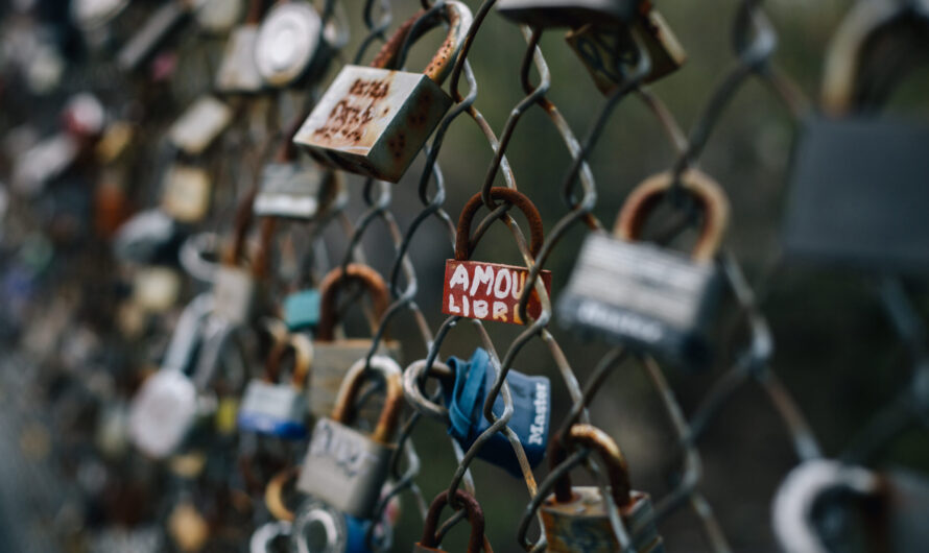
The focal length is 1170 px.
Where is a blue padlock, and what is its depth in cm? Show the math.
Pixel: (478, 424)
Endpoints: (447, 363), (544, 452)
Size in pixels = sqrt((544 - 447)**2 + (452 - 363)**2) = 132 px
Real size ~ 4.9 cm
Depth = focal length * real size / size in pixels = 1170 * 4.9 / 132 = 43.4 cm
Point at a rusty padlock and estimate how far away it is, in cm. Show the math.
Pixel: (651, 278)
Endpoints: (618, 342), (706, 175)
Size in pixels = sqrt((706 - 618)**2 + (342 - 175)**2) = 189 px
Real size ~ 6.0 cm
Depth = focal length * real size / size in pixels = 1170 * 6.0 / 189 = 37.1 cm
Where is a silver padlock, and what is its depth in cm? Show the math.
Pixel: (353, 450)
Endpoints: (332, 506), (384, 358)
Size in pixels = sqrt((384 - 332)**2 + (506 - 358)**2) = 157 px
Real size ~ 6.5 cm
Depth = focal length * real size / size in pixels = 1170 * 6.5 / 157 = 48.4 cm
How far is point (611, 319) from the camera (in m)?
0.371
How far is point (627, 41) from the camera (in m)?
0.409
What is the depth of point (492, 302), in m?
0.419
